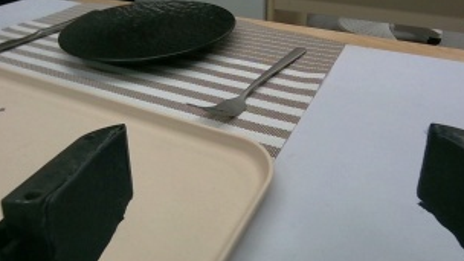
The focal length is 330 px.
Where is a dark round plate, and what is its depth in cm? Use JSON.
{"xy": [145, 31], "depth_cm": 42.5}
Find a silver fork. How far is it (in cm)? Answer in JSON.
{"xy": [228, 109], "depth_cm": 28.5}
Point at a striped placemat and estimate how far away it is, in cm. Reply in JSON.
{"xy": [199, 80], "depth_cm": 33.1}
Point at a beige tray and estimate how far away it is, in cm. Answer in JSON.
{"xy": [202, 168], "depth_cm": 22.2}
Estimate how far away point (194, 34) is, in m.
0.405
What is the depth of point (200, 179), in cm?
21.5
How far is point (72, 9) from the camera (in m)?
0.543
